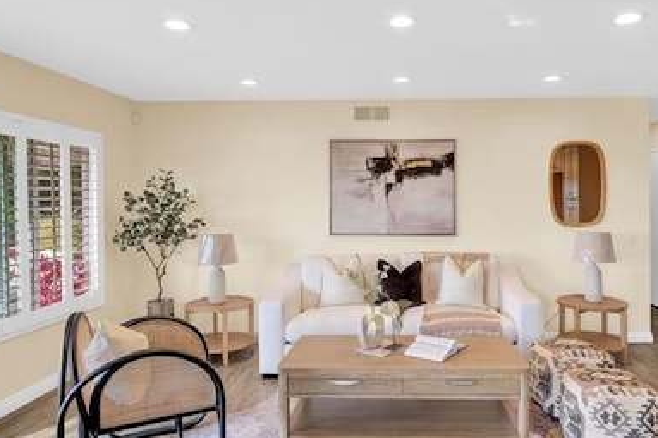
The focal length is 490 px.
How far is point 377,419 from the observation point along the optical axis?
289cm

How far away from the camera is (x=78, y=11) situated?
107 inches

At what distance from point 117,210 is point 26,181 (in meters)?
1.17

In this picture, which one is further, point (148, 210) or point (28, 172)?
point (148, 210)

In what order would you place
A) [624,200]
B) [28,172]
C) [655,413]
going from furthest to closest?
[624,200] > [28,172] > [655,413]

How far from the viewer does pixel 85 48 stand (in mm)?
3387

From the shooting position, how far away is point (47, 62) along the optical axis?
3751mm

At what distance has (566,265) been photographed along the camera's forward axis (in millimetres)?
4552

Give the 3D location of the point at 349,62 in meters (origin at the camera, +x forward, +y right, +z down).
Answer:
(3.49, 0.16, -1.12)

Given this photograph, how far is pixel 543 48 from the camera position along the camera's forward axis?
3.03 meters

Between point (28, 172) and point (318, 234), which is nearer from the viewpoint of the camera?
point (28, 172)

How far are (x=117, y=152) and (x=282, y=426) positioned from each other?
3207mm

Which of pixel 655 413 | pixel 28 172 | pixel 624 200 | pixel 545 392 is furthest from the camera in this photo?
pixel 624 200

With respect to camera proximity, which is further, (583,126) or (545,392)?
(583,126)

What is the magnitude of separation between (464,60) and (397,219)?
1.80 metres

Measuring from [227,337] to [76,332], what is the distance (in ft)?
6.55

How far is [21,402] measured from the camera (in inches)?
146

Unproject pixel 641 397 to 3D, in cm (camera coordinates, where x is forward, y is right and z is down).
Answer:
(239, 161, 92)

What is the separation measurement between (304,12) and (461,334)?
249cm

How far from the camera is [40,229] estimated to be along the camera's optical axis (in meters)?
3.85

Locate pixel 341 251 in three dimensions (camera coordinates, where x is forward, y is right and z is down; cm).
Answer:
(489, 15, 31)

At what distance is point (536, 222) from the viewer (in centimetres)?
458

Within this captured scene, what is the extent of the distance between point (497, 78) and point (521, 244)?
1.68m
